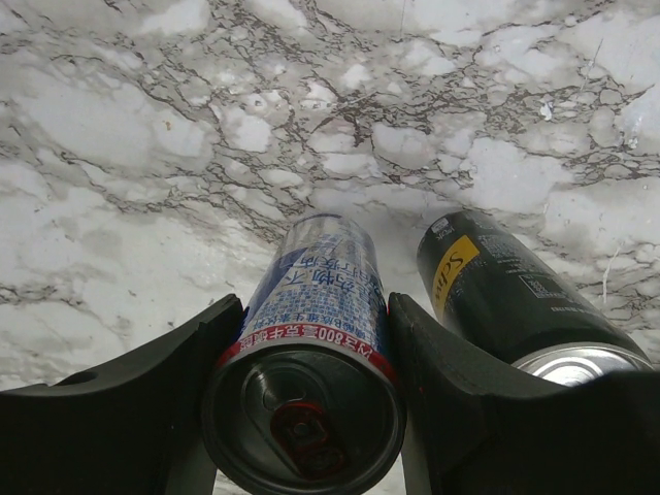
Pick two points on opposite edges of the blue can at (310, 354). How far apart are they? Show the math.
Physical size ≈ 4.3 cm
Edge pixels: (224, 354), (389, 354)
Size in pixels = 389 - 224 = 165 px
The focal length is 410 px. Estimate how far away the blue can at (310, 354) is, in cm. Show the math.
Depth = focal length · physical size / size in pixels = 410 · 4.3 / 165 = 10.7 cm
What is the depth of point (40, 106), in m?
0.241
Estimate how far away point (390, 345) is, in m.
0.119
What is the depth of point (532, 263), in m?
0.168
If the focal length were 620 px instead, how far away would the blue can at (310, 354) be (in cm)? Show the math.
Depth = focal length · physical size / size in pixels = 620 · 4.3 / 165 = 16.2 cm
